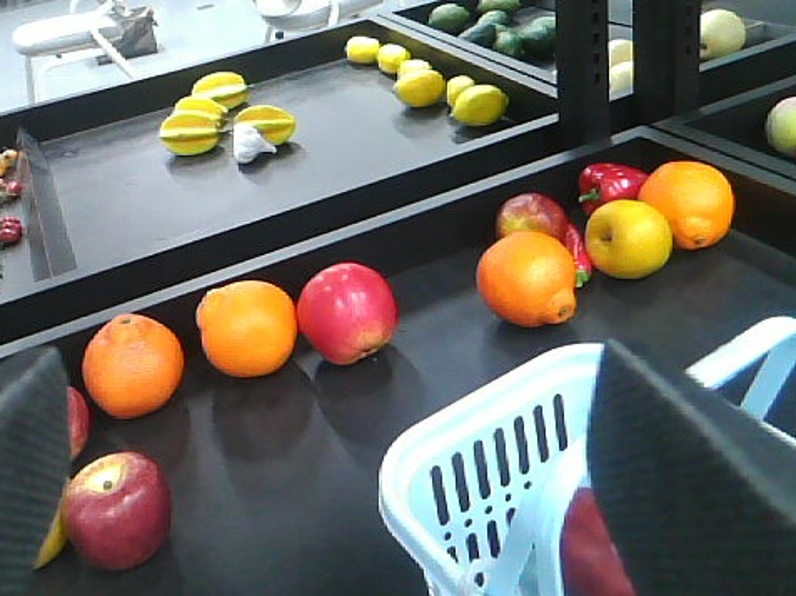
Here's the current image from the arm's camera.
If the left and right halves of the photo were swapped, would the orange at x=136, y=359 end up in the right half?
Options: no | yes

yes

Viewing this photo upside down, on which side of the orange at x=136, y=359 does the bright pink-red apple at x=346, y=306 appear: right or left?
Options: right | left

left

